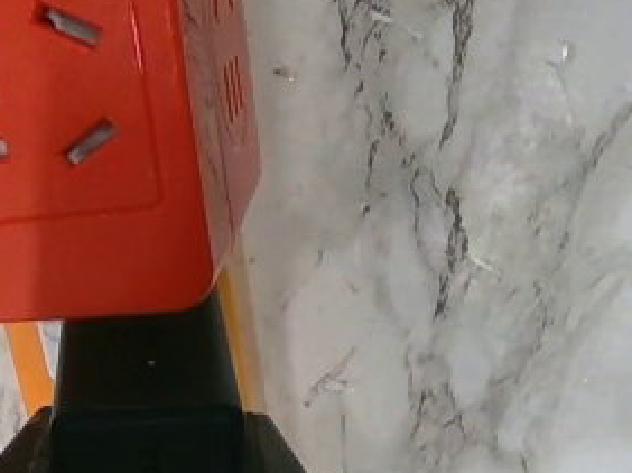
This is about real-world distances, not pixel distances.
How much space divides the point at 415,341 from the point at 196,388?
10.4 cm

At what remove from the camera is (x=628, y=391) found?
21.8 centimetres

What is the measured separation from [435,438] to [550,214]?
0.202 feet

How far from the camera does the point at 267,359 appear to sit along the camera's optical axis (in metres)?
0.214

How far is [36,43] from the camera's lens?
0.332ft

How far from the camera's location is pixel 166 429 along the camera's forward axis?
0.115m

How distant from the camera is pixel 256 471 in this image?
0.111m

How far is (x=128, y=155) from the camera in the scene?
105 mm

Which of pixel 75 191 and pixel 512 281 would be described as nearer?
pixel 75 191

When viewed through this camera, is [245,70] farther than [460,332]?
No

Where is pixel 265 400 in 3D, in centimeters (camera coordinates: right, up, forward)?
(-1.3, -4.1, 21.6)

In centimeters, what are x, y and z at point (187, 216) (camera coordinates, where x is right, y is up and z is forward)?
(-1.6, 0.2, 10.7)

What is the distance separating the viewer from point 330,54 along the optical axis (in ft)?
0.633

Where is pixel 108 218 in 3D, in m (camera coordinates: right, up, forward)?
(-0.026, 0.002, 0.108)

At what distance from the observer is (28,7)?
100mm

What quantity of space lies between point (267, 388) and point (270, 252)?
0.036 meters

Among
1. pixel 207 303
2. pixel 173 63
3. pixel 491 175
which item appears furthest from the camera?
pixel 491 175

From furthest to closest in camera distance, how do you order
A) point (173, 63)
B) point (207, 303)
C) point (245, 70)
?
point (245, 70) → point (207, 303) → point (173, 63)

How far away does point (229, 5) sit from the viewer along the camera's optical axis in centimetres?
14.1

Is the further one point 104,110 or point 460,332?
point 460,332

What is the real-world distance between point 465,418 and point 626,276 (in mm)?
50

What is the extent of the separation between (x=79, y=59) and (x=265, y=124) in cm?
9.7

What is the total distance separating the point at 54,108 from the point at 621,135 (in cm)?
13.5
